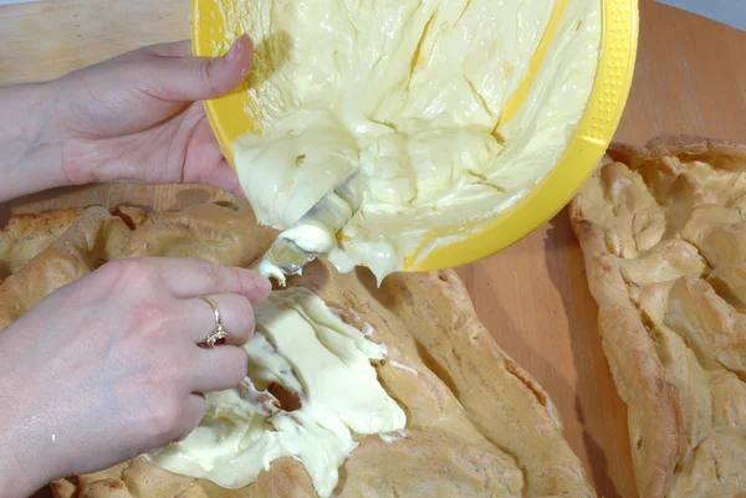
- Could you estimate how far the metal spatula is from the camera?
- 54.3 cm
- Estimate the real-world distance between the gold ring at pixel (218, 329) and the spot at (202, 314).
- 1.2 cm
- What's the z-distance of the spot at (379, 65) from the camera?
- 60.6 cm
